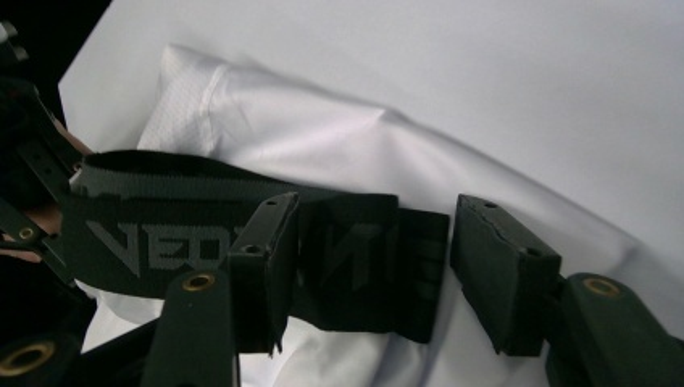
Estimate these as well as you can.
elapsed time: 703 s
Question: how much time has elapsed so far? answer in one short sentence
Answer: 703 seconds have elapsed.

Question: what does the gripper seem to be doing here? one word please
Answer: grasping

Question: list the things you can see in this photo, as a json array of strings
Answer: ["black band with grey lettering", "white fabric", "gripper jaws", "white surface"]

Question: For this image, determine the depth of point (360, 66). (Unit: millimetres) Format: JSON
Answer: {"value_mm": 163}

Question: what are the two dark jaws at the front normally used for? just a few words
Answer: gripping and holding things

